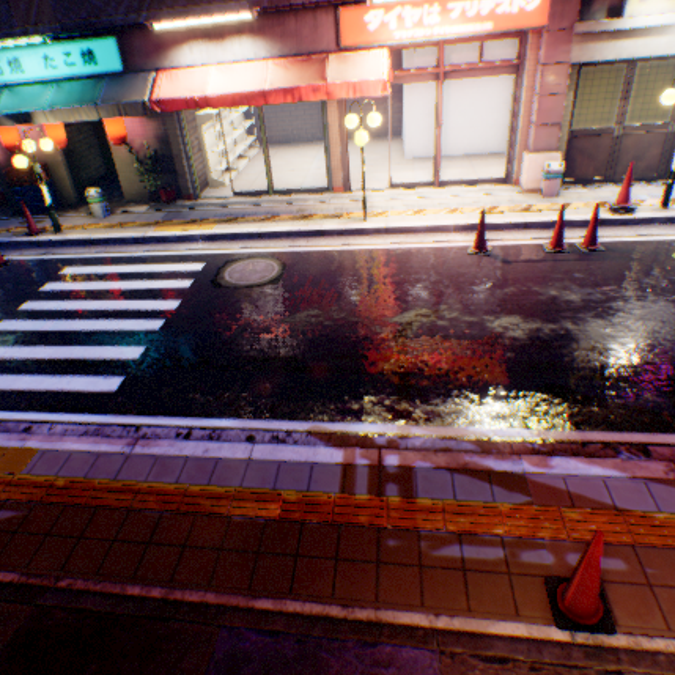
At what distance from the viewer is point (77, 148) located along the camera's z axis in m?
14.6

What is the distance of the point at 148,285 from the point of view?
9469mm

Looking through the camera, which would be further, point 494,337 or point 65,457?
point 494,337

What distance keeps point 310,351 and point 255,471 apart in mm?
2431

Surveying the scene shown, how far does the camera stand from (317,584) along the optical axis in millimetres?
4253

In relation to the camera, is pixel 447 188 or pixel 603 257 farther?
pixel 447 188

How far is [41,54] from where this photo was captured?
10.7 meters

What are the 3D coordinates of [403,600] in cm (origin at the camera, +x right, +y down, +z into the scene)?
(49, 204, 413)

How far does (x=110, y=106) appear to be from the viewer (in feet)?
34.8

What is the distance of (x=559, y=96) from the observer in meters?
10.5

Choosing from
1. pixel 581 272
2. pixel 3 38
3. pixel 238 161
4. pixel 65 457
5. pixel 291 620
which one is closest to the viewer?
pixel 291 620

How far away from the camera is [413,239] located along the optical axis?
1037 cm

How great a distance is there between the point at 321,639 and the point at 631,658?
2.12 m

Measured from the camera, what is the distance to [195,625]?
3.94 metres

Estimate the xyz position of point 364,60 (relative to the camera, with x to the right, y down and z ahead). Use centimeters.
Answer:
(53, -582, 1025)

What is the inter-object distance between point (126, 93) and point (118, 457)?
896cm

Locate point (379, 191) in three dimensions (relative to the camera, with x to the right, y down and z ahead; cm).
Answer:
(102, -370, 1250)

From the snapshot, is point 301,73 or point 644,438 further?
point 301,73

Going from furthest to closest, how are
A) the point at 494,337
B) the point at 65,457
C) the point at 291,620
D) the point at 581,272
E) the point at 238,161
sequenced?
the point at 238,161, the point at 581,272, the point at 494,337, the point at 65,457, the point at 291,620

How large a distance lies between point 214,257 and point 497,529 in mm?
7774

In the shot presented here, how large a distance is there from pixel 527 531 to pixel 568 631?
0.81 meters

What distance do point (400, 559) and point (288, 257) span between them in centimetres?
687

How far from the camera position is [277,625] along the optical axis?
13.0ft
